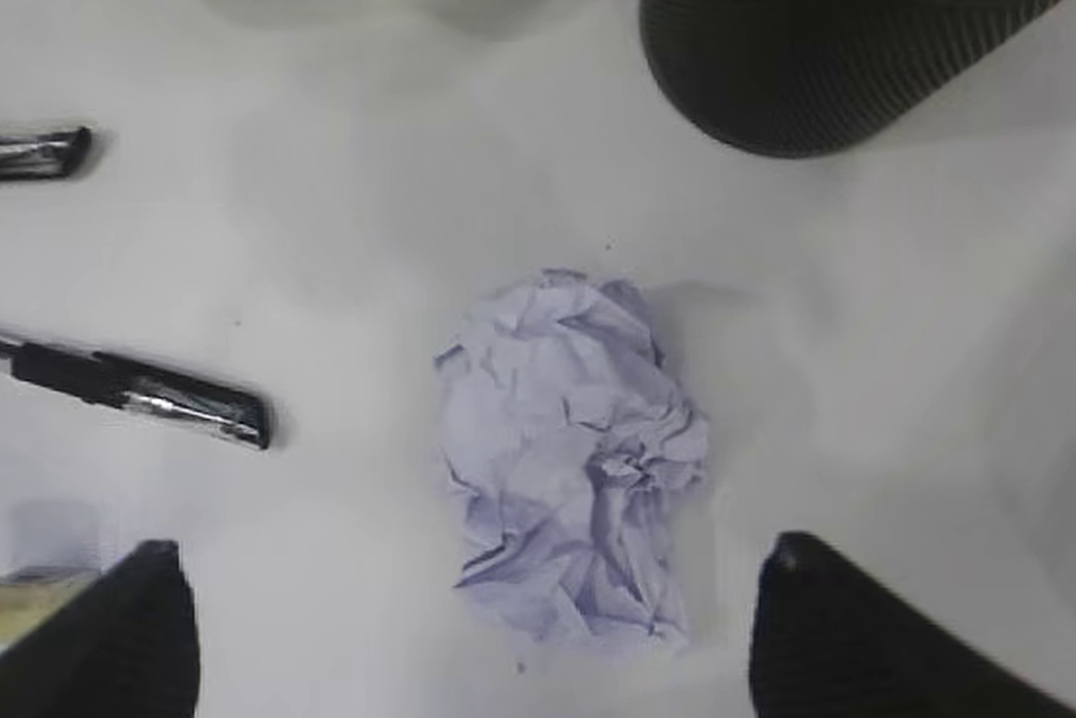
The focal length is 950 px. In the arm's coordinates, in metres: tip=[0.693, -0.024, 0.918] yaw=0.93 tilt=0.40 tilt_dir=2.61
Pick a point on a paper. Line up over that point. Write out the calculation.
Paper: at (578, 460)
Going straight down, the gripper lands at: (480, 467)
Error right in the image ≈ 0.021 m
Error up in the image ≈ 0.002 m
Image right, in the arm's axes = (cos(yaw), sin(yaw)) = (cos(0.93), sin(0.93)) = (0.598, 0.802)
Image up, in the arm's axes = (-sin(yaw), cos(yaw)) = (-0.802, 0.598)
Move = error right × image right + error up × image up = 0.021 × (0.598, 0.802) + 0.002 × (-0.802, 0.598) = (0.011, 0.018) m
New position = tip + move = (0.693, -0.024) + (0.011, 0.018) = (0.704, -0.006) m
Distance to move = √(0.011² + 0.018²) = 0.021 m
Already lined up (within 0.02 m)? 0.021 ≥ 0.02, so no
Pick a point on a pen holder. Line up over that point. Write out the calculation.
Pen holder: at (825, 41)
Going straight down, the gripper lands at: (480, 467)
Error right in the image ≈ 0.067 m
Error up in the image ≈ 0.085 m
Image right, in the arm's axes = (cos(yaw), sin(yaw)) = (cos(0.93), sin(0.93)) = (0.598, 0.802)
Image up, in the arm's axes = (-sin(yaw), cos(yaw)) = (-0.802, 0.598)
Move = error right × image right + error up × image up = 0.067 × (0.598, 0.802) + 0.085 × (-0.802, 0.598) = (-0.028, 0.105) m
New position = tip + move = (0.693, -0.024) + (-0.028, 0.105) = (0.665, 0.081) m
Distance to move = √((-0.028)² + 0.105²) = 0.109 m
Already lined up (within 0.02 m)? 0.109 ≥ 0.02, so no
